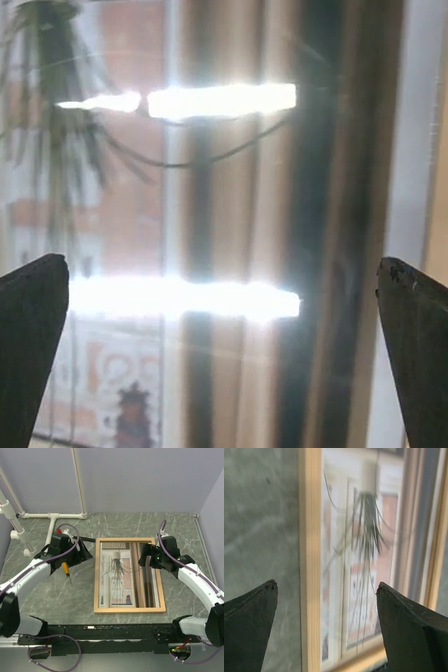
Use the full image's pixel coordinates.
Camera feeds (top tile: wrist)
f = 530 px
I'd like to know the distance between the surface at (159, 133) and the surface at (338, 87). In inches, please.
=> Around 3.7 inches.
I'd like to know the distance between the surface at (362, 408) and the surface at (38, 427). In inches, please.
=> Around 8.0 inches.
I'd like to know the distance between the surface at (127, 25) and the surface at (447, 38). In inches, please.
=> Around 6.1 inches.
Say whether the surface at (38, 427) sits closer to the lens than the surface at (338, 87) does. (Y/N)
=> N.
The surface at (127, 25) is it farther from camera than the surface at (447, 38)? (Y/N)
=> Y.
What's the range from the camera to the surface at (18, 206) in inches?
=> That's 12.2 inches.
